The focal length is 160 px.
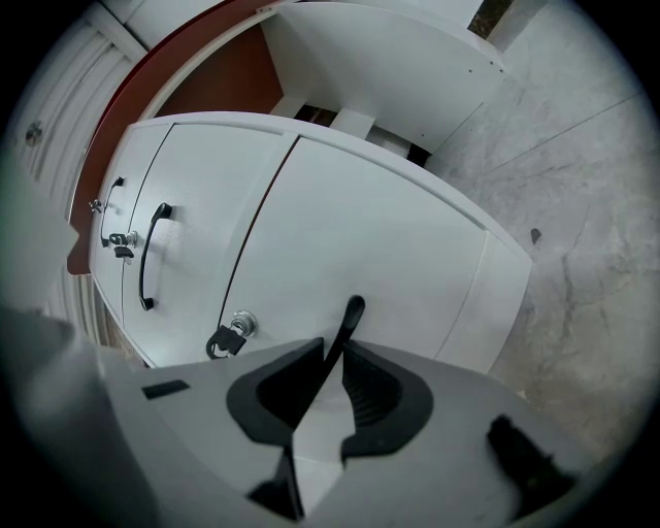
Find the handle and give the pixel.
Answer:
[348,325]

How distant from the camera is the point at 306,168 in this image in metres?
0.10

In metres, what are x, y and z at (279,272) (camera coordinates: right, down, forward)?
(-0.036, 0.006, 0.102)

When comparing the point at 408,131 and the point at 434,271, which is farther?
the point at 408,131

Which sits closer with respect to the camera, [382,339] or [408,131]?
[382,339]

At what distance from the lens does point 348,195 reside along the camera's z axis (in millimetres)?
111

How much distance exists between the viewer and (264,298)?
0.10 metres

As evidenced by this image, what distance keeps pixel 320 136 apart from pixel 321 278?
0.11m

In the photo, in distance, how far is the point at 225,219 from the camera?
0.339 feet

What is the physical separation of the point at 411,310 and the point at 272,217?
124 millimetres

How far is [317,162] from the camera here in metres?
0.10

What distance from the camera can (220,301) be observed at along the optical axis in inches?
4.09

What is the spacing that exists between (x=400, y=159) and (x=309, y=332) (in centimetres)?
14.0

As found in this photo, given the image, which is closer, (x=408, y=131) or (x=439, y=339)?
(x=439, y=339)

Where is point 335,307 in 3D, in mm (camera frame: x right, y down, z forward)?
(1, 29, 101)

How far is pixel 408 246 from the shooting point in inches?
4.27

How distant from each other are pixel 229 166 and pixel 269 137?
0.04m

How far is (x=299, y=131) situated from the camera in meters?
0.10
